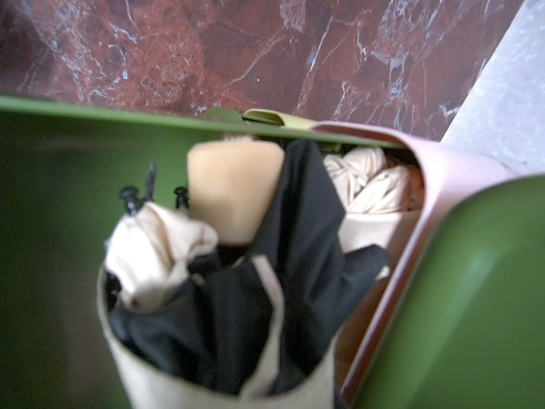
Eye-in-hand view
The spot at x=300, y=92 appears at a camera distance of 21.0 cm.
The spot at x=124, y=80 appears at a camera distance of 13.2 cm.
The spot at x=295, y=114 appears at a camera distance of 21.5 cm.
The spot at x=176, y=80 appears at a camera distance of 14.9 cm.
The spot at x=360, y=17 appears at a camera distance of 21.9 cm.
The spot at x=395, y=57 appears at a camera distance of 26.4 cm.
